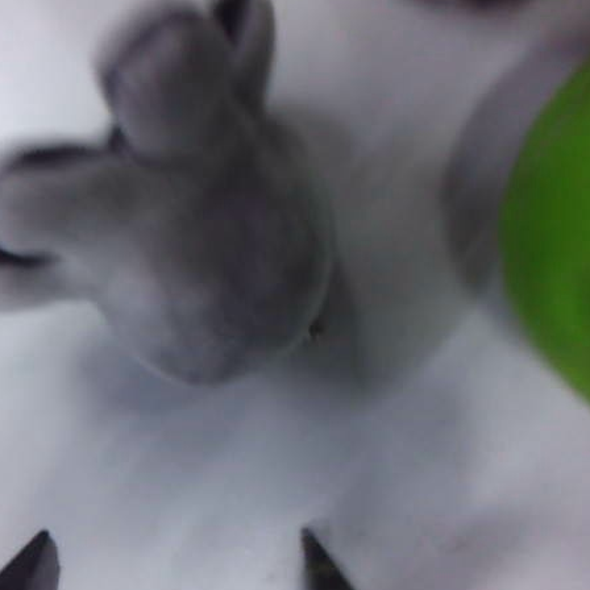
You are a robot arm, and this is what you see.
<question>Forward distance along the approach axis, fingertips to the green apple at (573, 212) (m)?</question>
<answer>0.02 m ahead.</answer>
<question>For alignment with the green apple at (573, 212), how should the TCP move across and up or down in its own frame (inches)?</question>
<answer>It's 2 in right and 2 in up in the gripper's frame.</answer>
